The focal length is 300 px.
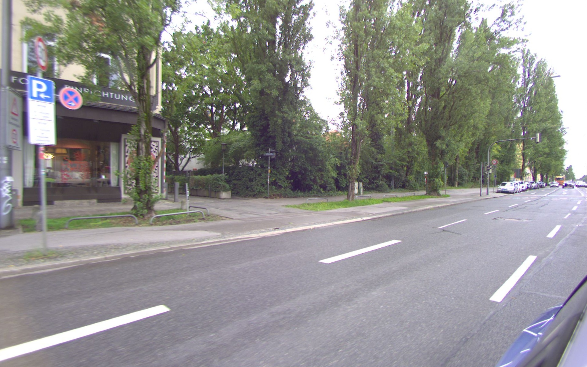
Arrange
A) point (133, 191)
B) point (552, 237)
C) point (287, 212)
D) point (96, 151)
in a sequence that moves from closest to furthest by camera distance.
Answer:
point (552, 237)
point (133, 191)
point (287, 212)
point (96, 151)

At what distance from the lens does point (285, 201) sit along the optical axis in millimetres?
18993

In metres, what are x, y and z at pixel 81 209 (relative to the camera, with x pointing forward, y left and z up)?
(13.23, 9.07, -1.24)

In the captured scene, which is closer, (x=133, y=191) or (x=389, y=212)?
(x=133, y=191)

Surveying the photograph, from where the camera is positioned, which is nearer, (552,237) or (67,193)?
(552,237)

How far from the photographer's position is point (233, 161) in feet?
92.7

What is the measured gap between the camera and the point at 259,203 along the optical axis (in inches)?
698

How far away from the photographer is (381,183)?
31.2m

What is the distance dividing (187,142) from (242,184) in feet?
73.8

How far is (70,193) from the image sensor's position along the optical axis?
564 inches

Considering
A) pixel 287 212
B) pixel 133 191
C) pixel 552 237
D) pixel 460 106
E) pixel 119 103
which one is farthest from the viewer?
pixel 460 106

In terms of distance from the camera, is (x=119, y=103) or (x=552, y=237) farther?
(x=119, y=103)

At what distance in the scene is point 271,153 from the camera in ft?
69.1

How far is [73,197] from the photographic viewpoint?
564 inches

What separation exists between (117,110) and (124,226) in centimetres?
755

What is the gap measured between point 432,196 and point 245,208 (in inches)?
660

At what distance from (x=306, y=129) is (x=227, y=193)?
8079 mm

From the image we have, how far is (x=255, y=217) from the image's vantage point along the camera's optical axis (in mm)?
11553

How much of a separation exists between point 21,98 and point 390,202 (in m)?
19.1

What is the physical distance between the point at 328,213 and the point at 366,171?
17177 millimetres

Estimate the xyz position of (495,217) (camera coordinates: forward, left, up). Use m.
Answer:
(12.23, -8.28, -1.45)

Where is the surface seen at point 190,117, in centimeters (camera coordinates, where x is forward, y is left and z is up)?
(3257, 1065, 646)

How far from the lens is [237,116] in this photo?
33.9 m
